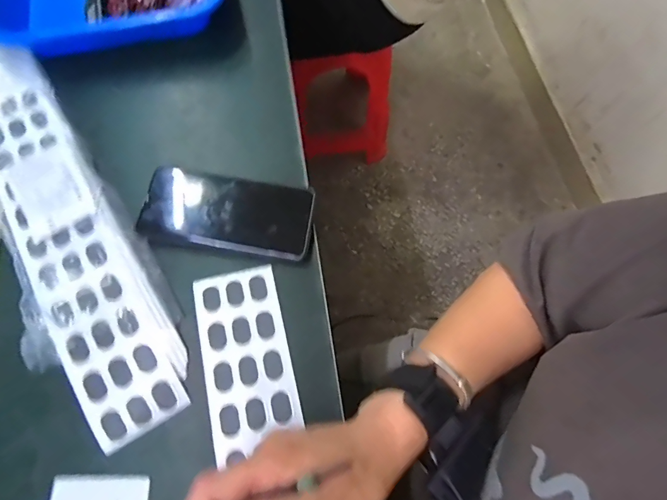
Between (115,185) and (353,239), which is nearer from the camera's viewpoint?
(115,185)

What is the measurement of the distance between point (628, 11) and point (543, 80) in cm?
26.3

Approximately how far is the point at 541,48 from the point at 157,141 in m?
1.25

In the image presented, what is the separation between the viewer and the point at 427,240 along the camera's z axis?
114.5 cm

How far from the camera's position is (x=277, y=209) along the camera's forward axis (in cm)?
37.2

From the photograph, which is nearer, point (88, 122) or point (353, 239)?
point (88, 122)

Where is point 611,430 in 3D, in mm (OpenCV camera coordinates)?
(146, 96, 214)

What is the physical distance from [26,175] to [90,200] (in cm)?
6.5

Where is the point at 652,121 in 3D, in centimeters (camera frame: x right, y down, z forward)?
(76.7, -31.0, 98.0)

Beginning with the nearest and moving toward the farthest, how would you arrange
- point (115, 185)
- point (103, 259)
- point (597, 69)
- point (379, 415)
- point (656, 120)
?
point (379, 415) → point (103, 259) → point (115, 185) → point (656, 120) → point (597, 69)

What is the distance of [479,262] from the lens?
112.9cm

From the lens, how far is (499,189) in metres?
1.19

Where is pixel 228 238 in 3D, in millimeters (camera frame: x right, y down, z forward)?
(-101, -11, 364)

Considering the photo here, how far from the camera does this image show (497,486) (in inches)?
10.78

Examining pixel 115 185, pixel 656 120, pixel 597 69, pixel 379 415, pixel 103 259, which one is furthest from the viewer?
pixel 597 69

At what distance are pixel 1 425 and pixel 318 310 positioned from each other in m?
0.27

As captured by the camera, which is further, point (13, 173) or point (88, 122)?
point (88, 122)

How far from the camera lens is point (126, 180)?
1.213 ft

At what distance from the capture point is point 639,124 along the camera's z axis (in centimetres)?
101.0

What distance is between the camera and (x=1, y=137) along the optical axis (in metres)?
0.37

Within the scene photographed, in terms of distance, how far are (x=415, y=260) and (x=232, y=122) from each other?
79.9 centimetres

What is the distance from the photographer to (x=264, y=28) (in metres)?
0.45

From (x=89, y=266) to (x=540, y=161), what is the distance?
1.27 m
